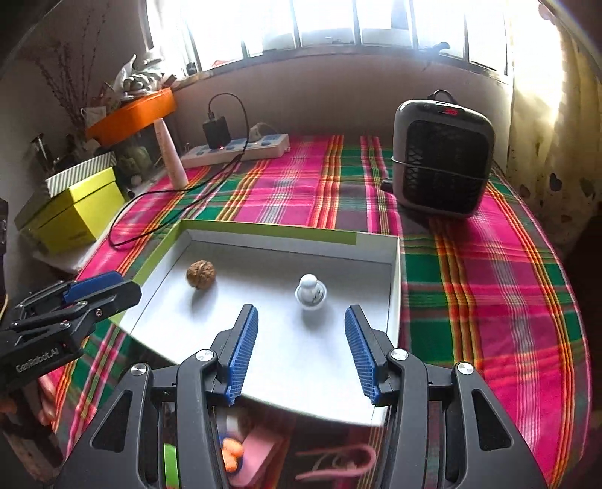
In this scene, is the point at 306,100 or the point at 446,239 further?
the point at 306,100

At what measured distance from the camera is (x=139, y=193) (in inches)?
17.33

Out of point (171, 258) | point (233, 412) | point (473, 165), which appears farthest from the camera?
point (171, 258)

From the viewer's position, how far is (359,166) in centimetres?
35.2

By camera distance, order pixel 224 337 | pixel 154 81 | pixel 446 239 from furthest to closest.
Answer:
1. pixel 154 81
2. pixel 446 239
3. pixel 224 337

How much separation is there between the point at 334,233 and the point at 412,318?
3.90 inches

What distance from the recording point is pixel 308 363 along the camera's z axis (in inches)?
6.16

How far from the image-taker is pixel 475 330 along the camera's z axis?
0.145 meters

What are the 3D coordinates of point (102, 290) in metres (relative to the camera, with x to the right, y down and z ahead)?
(-0.128, 0.025, 0.108)

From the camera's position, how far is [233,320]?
7.45 inches

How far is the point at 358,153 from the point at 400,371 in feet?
1.307

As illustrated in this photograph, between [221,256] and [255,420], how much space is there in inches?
6.80

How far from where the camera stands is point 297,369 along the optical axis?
15.4cm

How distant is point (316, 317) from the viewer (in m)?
0.182

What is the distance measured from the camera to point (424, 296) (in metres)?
0.178

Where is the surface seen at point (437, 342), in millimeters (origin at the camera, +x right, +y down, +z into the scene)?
(109, 71, 149)

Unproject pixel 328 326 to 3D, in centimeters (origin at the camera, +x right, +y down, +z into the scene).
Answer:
(2.3, 5.8, 17.4)

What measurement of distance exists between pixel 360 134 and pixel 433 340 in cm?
46.3

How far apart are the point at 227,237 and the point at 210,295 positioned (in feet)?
0.224

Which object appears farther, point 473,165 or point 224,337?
point 473,165

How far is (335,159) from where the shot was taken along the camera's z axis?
1.246ft

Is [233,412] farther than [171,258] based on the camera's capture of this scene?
No

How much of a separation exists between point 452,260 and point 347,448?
195mm
